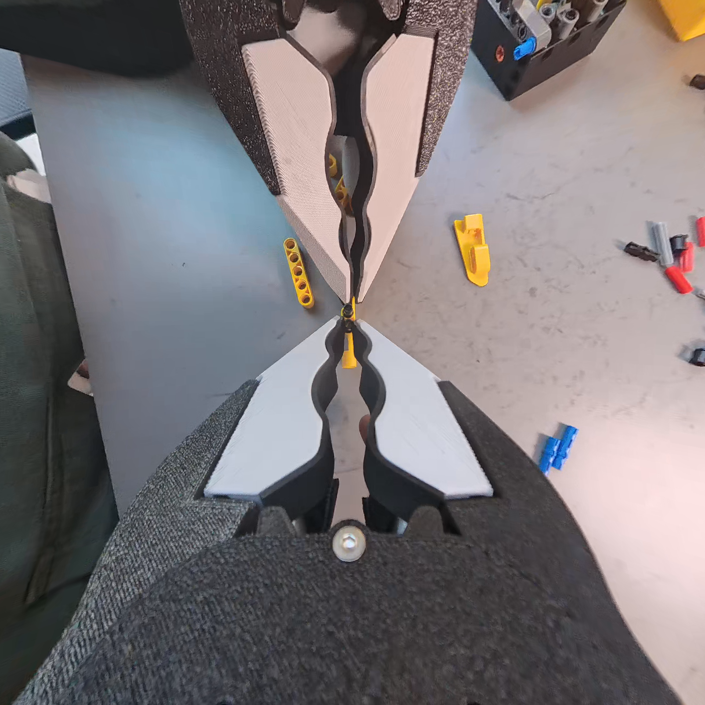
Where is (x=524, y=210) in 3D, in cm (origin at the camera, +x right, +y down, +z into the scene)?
(9.8, -8.1, 16.9)

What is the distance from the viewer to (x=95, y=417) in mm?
178

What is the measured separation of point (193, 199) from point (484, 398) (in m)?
0.205

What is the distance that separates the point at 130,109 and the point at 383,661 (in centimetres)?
27.9

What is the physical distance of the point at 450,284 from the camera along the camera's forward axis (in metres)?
0.168

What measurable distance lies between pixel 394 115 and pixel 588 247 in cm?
13.3

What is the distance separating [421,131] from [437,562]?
5.36 inches

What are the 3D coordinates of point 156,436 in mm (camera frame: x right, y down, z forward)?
(-112, 48, 168)

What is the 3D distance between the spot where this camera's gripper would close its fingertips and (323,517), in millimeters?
106

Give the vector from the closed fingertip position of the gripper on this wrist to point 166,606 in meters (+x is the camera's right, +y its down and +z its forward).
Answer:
(-0.028, 0.052, -0.108)

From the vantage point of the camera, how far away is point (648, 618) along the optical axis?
15.0 cm

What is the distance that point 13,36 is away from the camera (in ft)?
0.584

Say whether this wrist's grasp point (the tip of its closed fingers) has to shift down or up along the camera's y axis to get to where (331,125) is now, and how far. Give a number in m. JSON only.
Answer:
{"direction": "up", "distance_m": 0.066}

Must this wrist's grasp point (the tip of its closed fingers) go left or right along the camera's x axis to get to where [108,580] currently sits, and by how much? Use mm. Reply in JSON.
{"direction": "left", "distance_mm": 41}

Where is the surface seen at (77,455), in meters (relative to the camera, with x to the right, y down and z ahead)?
(-0.152, 0.057, 0.164)

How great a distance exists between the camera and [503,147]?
0.563 feet

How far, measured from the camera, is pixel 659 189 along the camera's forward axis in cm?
16.6

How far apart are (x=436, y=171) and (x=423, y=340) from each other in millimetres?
99

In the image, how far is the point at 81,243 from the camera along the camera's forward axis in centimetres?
17.8

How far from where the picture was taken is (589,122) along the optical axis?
0.559 ft

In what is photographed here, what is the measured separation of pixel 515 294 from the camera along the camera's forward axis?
0.165 meters

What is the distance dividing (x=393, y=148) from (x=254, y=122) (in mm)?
51

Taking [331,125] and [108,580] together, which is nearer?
[108,580]

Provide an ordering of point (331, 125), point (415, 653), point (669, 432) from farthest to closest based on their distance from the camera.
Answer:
point (669, 432) → point (331, 125) → point (415, 653)

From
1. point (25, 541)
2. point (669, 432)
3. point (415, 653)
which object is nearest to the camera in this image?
point (415, 653)

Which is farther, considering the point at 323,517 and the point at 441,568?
the point at 323,517

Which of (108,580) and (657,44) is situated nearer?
(108,580)
